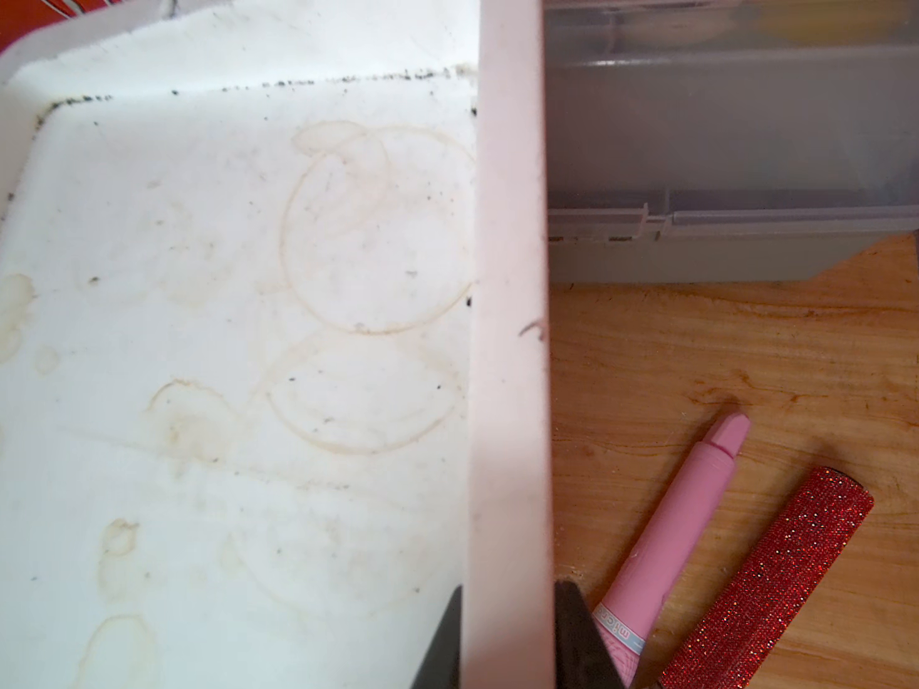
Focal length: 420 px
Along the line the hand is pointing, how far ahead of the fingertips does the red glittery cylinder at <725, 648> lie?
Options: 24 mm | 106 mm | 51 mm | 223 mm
106 mm
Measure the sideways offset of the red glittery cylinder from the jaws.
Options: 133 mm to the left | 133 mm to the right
133 mm to the right
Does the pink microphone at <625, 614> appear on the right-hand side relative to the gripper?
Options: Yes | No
Yes
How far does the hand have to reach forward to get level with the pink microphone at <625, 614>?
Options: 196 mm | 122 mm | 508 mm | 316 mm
122 mm
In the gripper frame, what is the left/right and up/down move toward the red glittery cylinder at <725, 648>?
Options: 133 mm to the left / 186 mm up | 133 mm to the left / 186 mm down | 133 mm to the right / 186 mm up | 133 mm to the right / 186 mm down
133 mm to the right / 186 mm down
